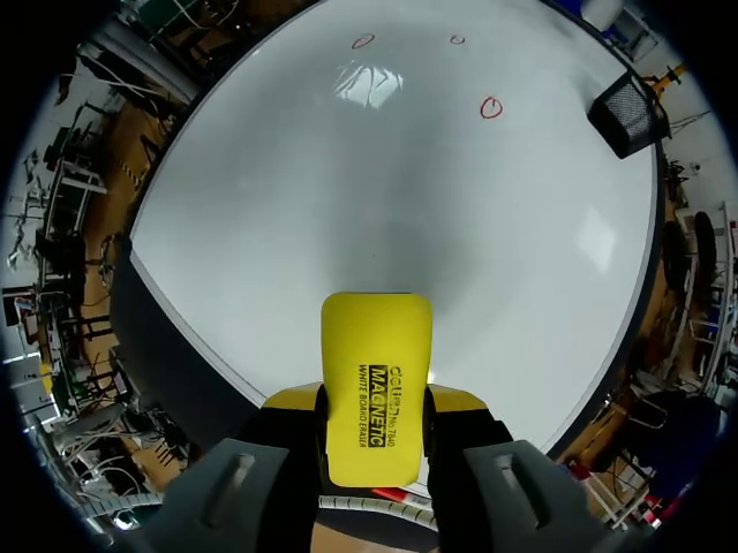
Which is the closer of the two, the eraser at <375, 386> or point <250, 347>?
The eraser at <375, 386>, by the look of it.
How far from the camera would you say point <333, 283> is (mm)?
Maybe 183 millimeters.
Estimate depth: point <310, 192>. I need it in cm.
18.2 centimeters or so.
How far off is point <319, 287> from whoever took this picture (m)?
The camera is 0.184 meters from point <319, 287>.
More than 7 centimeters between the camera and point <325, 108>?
Yes
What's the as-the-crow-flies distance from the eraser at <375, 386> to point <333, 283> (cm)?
10.6 centimeters or so.
